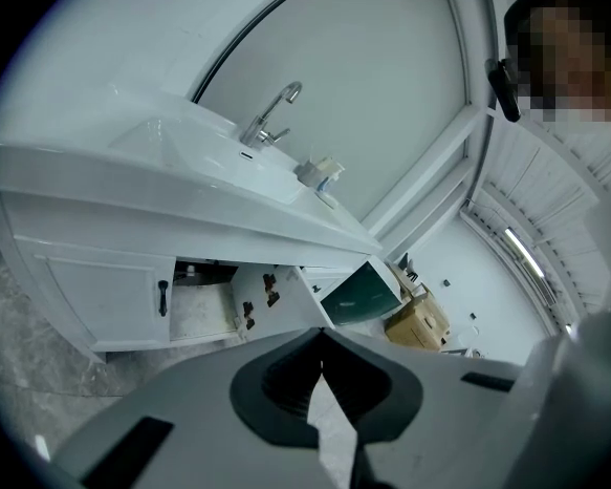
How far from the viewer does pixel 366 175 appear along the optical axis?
3.830 feet

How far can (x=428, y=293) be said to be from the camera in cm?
186.7

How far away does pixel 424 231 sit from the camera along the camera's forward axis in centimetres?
261.0

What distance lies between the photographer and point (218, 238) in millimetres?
232

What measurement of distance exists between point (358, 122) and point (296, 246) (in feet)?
3.08

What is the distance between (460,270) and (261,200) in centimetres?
494.5

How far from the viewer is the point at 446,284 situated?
312.3cm

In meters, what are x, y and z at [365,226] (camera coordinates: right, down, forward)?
(0.623, -0.196, 1.577)

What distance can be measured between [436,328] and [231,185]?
243.6 cm

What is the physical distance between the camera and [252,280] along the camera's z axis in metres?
0.58

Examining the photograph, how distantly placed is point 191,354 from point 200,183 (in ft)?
2.58

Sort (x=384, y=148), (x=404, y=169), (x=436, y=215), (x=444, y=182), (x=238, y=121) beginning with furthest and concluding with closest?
1. (x=436, y=215)
2. (x=444, y=182)
3. (x=404, y=169)
4. (x=384, y=148)
5. (x=238, y=121)

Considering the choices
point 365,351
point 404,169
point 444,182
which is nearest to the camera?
point 365,351

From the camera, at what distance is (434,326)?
57.56 inches

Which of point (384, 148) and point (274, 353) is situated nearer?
point (274, 353)

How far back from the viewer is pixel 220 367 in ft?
0.18

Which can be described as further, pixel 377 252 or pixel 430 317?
pixel 430 317

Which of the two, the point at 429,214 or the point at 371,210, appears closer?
the point at 371,210

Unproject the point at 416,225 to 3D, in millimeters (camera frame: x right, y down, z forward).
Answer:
(1712, -316, 2108)

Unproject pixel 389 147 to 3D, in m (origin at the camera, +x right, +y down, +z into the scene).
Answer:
(0.642, -0.772, 1.034)

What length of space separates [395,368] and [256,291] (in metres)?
0.55

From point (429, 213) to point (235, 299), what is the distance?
8.844ft

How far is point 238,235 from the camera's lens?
24.6 centimetres
